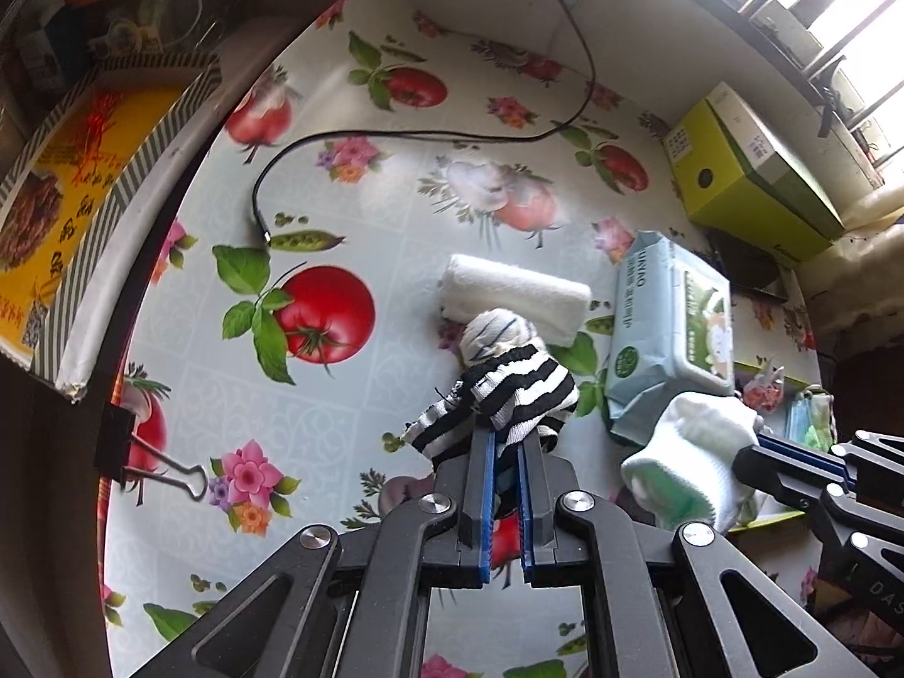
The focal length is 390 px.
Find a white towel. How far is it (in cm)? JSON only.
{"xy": [476, 284], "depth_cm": 24.7}
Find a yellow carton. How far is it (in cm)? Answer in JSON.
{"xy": [741, 183], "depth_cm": 34.5}
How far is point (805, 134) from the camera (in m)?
0.409
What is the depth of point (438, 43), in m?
0.369
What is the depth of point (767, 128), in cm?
34.0
